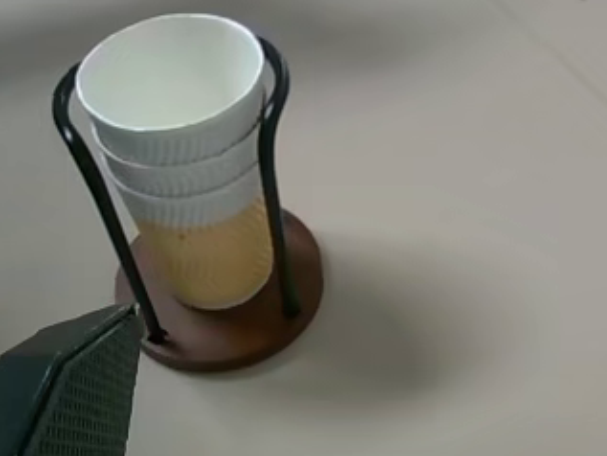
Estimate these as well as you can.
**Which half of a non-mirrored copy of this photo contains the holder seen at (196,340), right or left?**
left

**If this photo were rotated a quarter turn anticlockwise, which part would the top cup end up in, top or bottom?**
bottom

